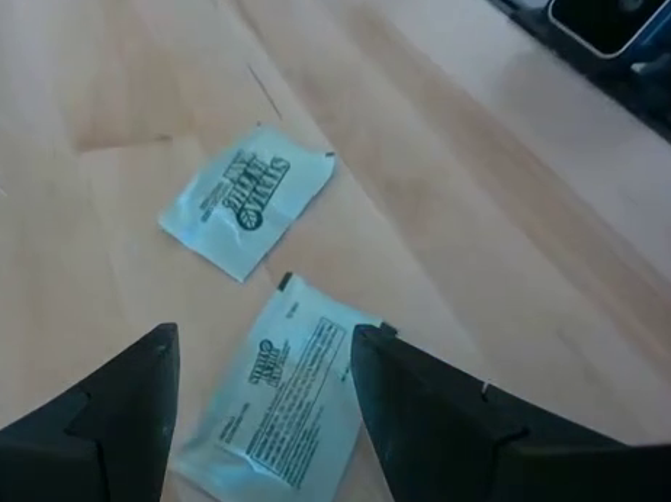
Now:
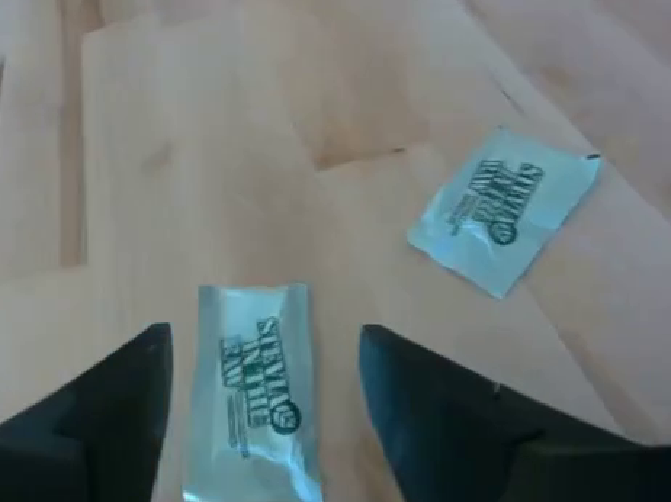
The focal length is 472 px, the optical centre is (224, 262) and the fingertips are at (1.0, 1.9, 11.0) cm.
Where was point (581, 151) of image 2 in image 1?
[322, 149]
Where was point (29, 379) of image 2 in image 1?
out of view
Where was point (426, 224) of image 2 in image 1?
[179, 209]
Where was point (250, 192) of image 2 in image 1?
out of view
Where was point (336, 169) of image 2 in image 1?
[97, 151]
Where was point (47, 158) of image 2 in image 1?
out of view
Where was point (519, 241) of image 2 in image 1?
[263, 227]
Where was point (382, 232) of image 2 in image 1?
[135, 217]
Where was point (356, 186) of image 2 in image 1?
[116, 171]
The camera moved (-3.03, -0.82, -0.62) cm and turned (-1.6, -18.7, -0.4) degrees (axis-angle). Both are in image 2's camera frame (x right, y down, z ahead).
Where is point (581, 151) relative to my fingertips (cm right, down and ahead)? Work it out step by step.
In image 1: (322, 149)
Lens distortion: small
With the camera's turn undone = (322, 149) rotated by (1.6, 18.7, 0.4) degrees = (504, 120)
Parallax in x = 504 - 581 = -77 px
Pixels from centre = 504 - 224 = 280 px
Depth = (focal length * move right - pixels from centre * move ahead) / parallax = (472 * (-3.03) - 280 * (-0.62)) / (-77) = (-1430.16 - (-173.6)) / (-77) = -1256.56 / (-77) = 16.3 cm
Right of the camera ≈ 12.5 cm
Down from the camera ≈ -3.9 cm
From the fingertips = (right, down, depth) - fingertips = (12.5, -3.9, 16.3) - (1.0, 1.9, 11.0) = (11.5, -5.8, 5.3) cm
If I closed now, would that point be between the fingertips? no
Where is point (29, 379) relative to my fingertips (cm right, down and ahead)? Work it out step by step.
In image 1: out of view, so can't triangulate
Depth by eye ≈ 14.7 cm
Right of the camera = (x - centre x) * depth / focal length = (29 - 224) * 14.7 / 472 = -6.1 cm
Down from the camera = (y - centre y) * depth / focal length = (379 - 262) * 14.7 / 472 = 3.6 cm
From the fingertips = (right, down, depth) - fingertips = (-6.1, 3.6, 14.7) - (1.0, 1.9, 11.0) = (-7.1, 1.7, 3.7) cm
If I closed now, would that point be between the fingertips? no
